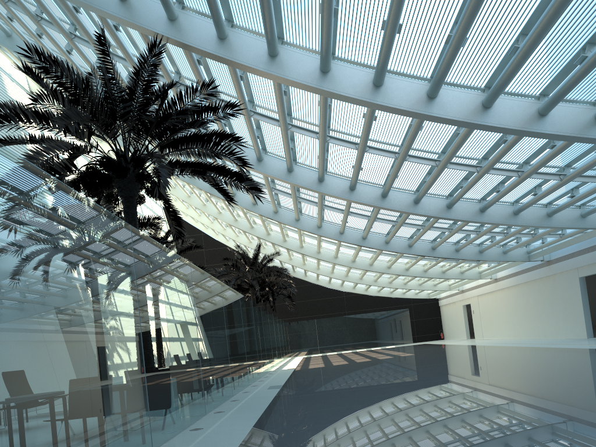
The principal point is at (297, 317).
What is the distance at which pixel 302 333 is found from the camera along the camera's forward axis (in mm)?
38262

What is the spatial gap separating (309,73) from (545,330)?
17.4m

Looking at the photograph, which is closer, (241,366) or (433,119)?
(433,119)

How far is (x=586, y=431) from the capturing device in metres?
4.60

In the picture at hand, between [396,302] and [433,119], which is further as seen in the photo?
[396,302]

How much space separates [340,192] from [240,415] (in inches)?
342

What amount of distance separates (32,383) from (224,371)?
23.9 ft

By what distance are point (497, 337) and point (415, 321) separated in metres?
11.8

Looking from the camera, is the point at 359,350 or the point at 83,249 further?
the point at 359,350

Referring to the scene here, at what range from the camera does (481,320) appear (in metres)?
30.1

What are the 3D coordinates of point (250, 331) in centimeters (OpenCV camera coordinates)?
(-150, 43, 1600)

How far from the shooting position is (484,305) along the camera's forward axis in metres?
29.2

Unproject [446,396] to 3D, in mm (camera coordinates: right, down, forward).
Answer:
(2328, 1228, 7975)

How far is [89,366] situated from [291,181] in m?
11.5

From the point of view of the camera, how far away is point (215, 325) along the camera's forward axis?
1036 centimetres

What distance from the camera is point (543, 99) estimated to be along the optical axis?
875 centimetres

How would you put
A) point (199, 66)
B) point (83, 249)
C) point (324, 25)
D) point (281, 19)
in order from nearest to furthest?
point (83, 249)
point (324, 25)
point (281, 19)
point (199, 66)

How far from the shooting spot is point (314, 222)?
827 inches

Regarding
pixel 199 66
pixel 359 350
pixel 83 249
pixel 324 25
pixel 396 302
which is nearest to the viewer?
pixel 83 249

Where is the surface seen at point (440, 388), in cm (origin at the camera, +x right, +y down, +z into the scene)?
(254, 126, 903)

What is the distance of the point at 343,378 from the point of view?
45.3 feet

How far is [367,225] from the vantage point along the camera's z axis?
18.8 m

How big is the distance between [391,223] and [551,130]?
9355 millimetres
